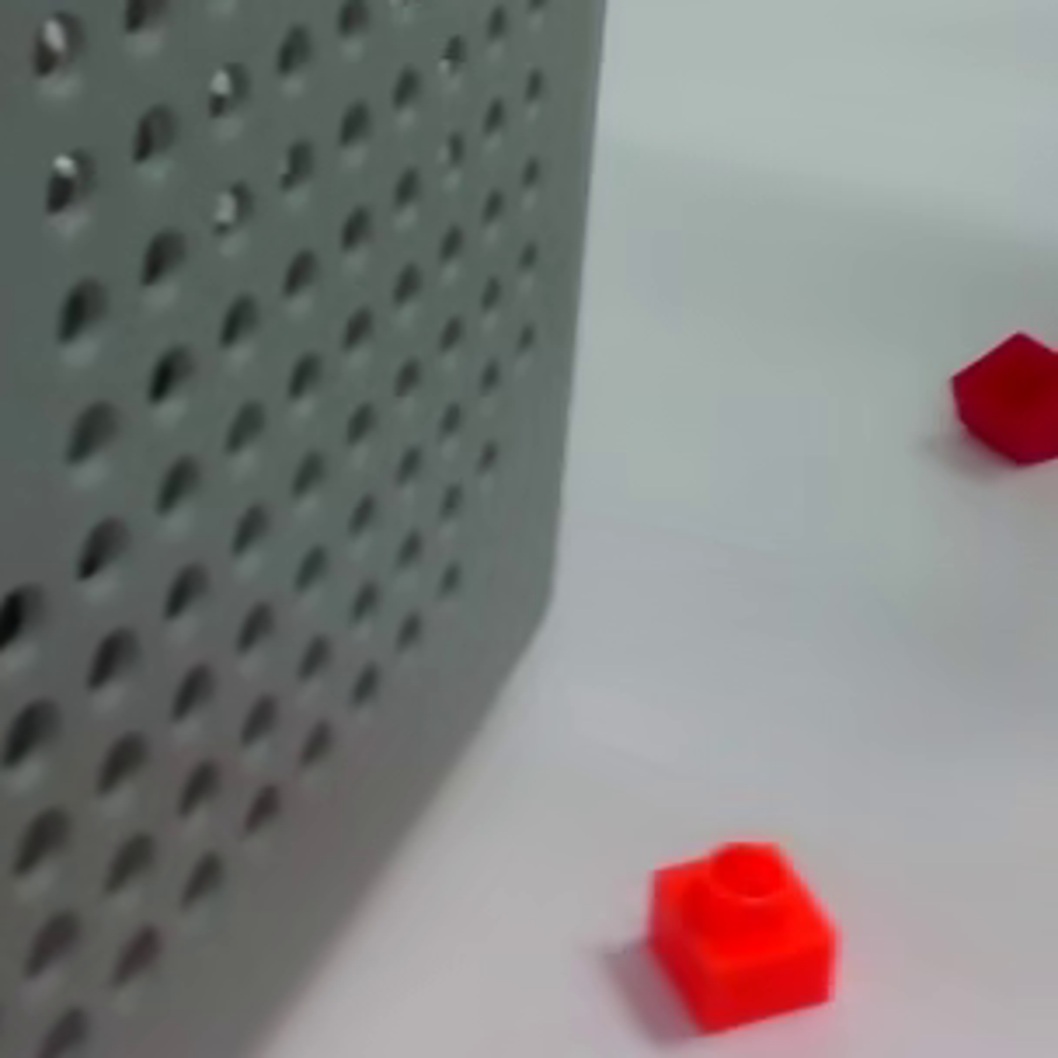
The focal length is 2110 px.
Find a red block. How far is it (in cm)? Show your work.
Position in the image: (736, 927)
Edges: (656, 955), (821, 912)
Size in the image = √((821 − 656)² + (955 − 912)²) = 171 px
Physical size ≈ 1.9 cm
Distance = focal length × physical size ÷ size in the image = 2110 × 1.9 ÷ 171 = 23.4 cm
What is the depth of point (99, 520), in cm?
16.2
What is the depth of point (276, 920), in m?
0.207
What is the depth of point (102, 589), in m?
0.164
